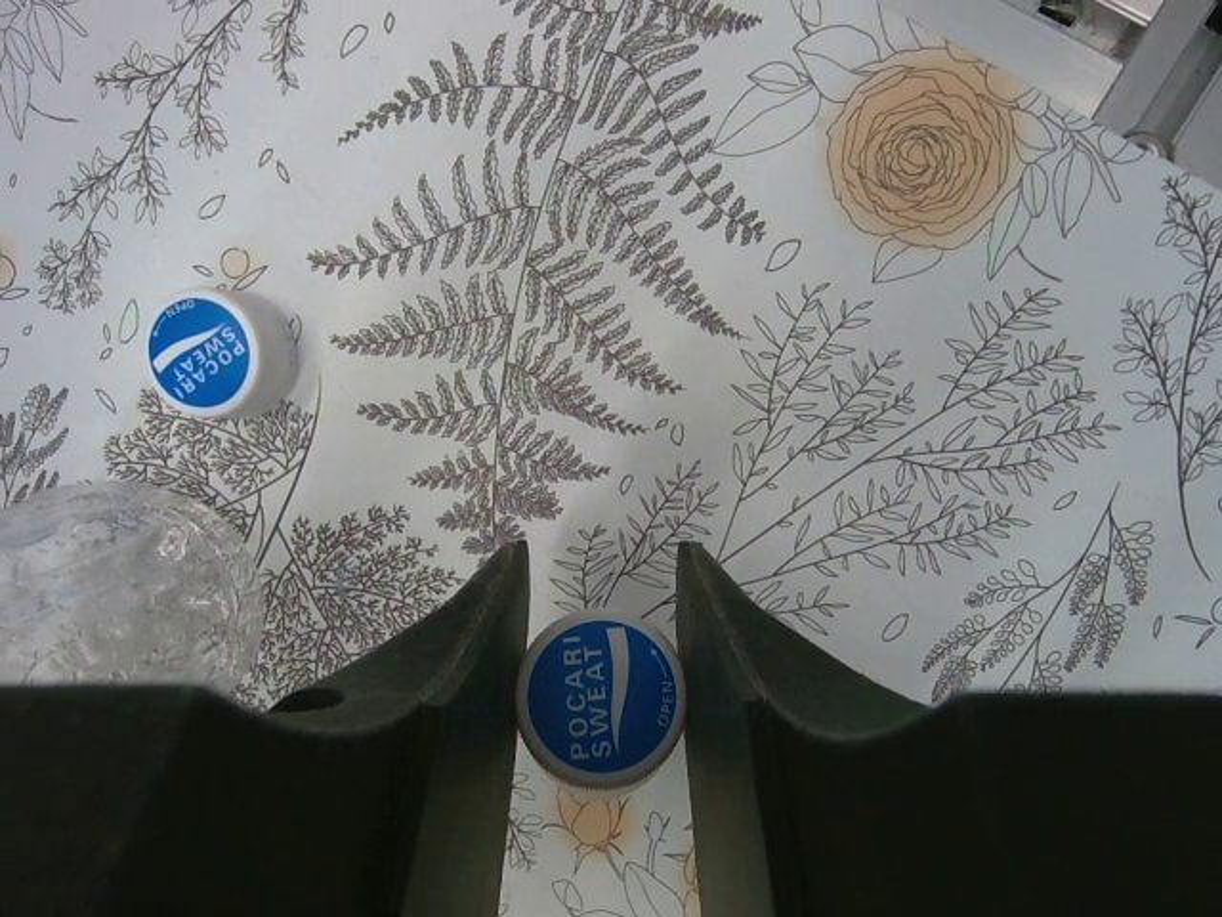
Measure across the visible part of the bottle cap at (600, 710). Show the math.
Actual size ≈ 2.7 cm
Edge pixels: (600, 612), (600, 788)
Size in pixels = 788 − 612 = 176 px
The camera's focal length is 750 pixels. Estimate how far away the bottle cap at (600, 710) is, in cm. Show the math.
Depth = focal length × actual size / size in pixels = 750 × 2.7 / 176 = 11.5 cm
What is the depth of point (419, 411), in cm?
17.9
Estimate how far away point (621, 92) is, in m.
0.165
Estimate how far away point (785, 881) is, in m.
0.061
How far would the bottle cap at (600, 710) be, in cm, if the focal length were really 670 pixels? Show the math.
Depth = focal length × actual size / size in pixels = 670 × 2.7 / 176 = 10.3 cm
